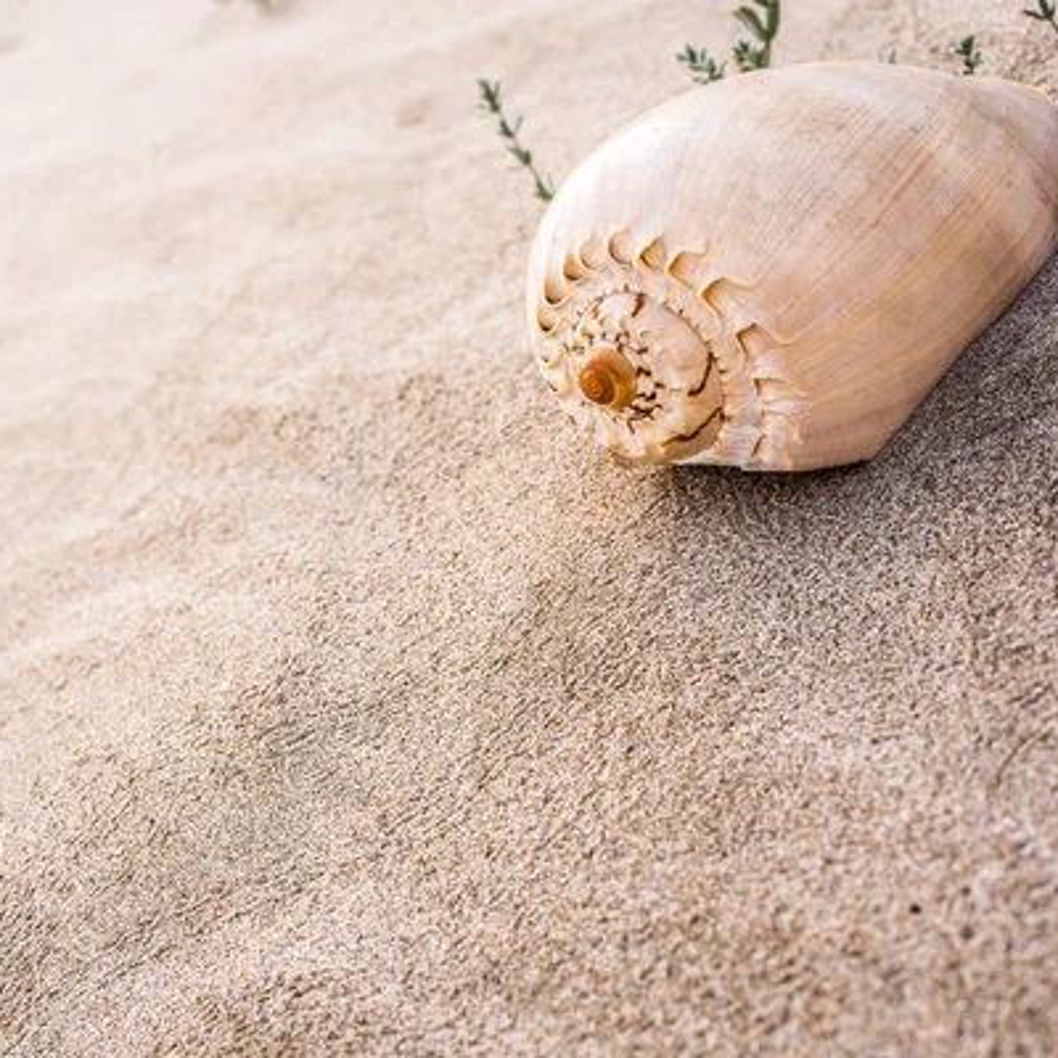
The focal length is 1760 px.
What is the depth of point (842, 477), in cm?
50.6
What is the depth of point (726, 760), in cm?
46.6
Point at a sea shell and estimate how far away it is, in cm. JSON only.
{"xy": [789, 260], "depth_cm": 46.3}
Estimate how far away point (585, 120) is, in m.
0.71
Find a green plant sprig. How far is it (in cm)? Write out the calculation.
Location: (514, 138)
Edge pixels: (482, 78), (548, 199)
Size in pixels = √((548 - 482)² + (199 - 78)²) = 138 px
Actual size ≈ 4.9 cm
Depth = focal length · actual size / size in pixels = 1760 · 4.9 / 138 = 62.5 cm
